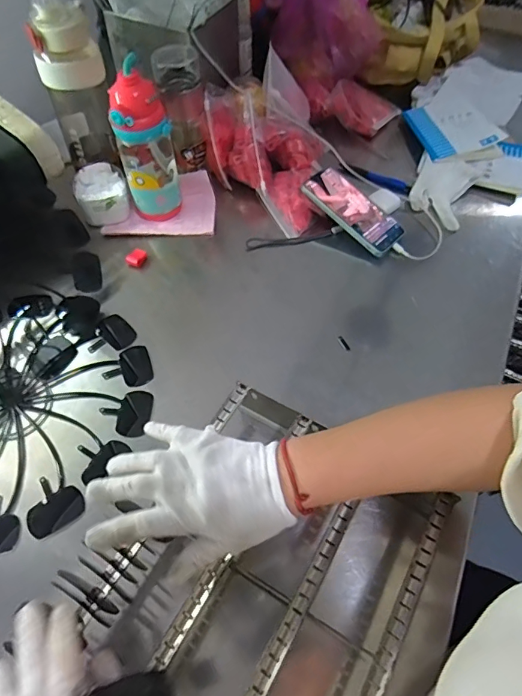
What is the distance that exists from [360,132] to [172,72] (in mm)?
360

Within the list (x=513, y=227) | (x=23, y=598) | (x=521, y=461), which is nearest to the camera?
(x=521, y=461)

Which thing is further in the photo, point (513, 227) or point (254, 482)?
point (513, 227)

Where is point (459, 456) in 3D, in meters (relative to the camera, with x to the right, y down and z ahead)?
(0.157, 0.086, 0.363)

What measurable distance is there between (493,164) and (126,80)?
58.5 cm

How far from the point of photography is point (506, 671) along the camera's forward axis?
252mm

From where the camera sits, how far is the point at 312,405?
99.6 centimetres

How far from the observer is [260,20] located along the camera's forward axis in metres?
0.836

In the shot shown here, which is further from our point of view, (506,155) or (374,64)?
(374,64)

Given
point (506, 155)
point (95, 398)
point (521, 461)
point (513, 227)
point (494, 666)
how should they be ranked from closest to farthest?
point (494, 666) < point (521, 461) < point (95, 398) < point (513, 227) < point (506, 155)

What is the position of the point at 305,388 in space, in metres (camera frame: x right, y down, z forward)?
(0.095, 0.088, 0.989)

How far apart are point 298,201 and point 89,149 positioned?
332 mm

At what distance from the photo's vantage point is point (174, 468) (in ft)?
1.276

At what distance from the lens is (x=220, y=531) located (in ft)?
1.206

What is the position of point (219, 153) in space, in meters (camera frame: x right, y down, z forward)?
(-0.065, -0.306, 0.722)

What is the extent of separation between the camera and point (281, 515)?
370mm

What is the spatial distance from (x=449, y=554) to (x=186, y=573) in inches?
14.16

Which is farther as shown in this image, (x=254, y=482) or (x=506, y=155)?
(x=506, y=155)

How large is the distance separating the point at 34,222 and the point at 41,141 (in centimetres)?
11.1

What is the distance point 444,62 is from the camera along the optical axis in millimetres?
882

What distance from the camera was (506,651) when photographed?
0.853ft

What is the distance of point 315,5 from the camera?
2.647ft

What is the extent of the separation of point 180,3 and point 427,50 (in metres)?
0.461
